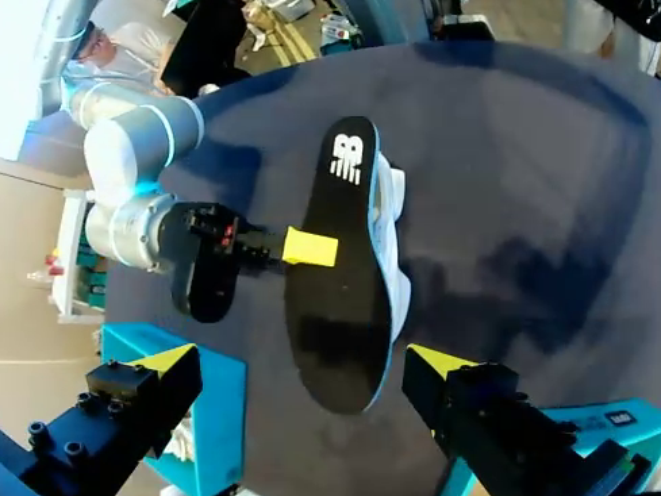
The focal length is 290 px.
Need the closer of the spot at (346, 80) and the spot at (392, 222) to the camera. The spot at (392, 222).
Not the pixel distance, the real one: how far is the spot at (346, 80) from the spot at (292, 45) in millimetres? 1540 mm.
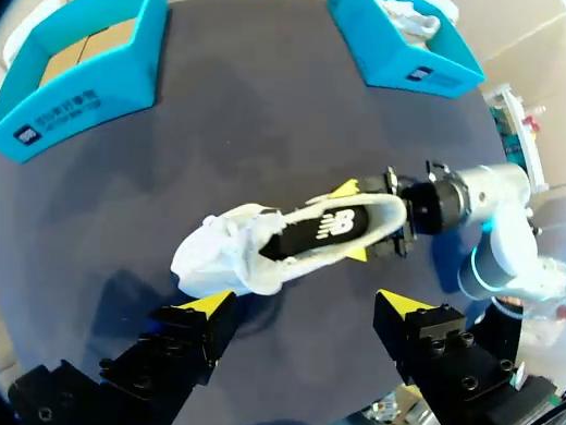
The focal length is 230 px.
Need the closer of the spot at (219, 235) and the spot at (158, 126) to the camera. The spot at (219, 235).
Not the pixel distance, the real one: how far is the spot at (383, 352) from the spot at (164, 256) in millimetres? 406 mm.
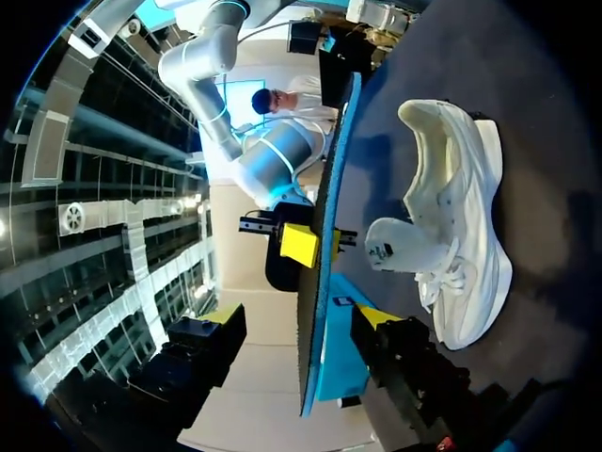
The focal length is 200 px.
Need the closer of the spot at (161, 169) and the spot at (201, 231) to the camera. The spot at (161, 169).
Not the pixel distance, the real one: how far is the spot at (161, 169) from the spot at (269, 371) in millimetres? 5919 mm.
